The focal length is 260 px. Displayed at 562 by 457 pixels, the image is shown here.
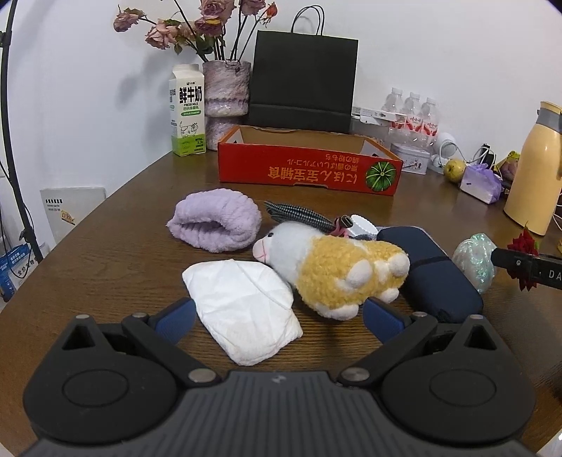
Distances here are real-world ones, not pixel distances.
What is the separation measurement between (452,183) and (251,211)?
0.633 metres

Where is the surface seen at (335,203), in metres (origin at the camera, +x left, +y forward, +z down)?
(-0.086, 0.399, -0.048)

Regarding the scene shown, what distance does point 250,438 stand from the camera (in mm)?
39

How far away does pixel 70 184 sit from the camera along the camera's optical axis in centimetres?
78.3

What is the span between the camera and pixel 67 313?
0.169 meters

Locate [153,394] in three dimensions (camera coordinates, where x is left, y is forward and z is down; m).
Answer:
(0.029, 0.047, 0.037)

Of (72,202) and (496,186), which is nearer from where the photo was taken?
(496,186)

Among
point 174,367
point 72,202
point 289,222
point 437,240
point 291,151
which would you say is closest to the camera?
point 174,367

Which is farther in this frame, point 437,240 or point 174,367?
point 437,240

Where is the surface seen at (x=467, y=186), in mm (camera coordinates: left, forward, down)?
(-482, 540, -123)

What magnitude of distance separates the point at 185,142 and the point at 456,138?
839mm

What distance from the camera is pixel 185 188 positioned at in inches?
16.31

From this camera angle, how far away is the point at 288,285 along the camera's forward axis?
21.6 centimetres

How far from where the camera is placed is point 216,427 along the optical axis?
4.1 centimetres

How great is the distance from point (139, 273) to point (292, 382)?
223 mm

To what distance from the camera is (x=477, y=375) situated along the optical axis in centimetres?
4.7

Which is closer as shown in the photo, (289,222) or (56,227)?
(289,222)

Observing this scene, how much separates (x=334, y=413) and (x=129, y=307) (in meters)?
0.205

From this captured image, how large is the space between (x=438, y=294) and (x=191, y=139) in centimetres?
59.5

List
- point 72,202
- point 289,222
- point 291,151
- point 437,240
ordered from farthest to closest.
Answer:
point 72,202, point 291,151, point 437,240, point 289,222

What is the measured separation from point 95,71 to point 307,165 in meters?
0.798

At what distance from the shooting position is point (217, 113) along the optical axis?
22.62 inches

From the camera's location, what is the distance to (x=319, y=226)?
237mm
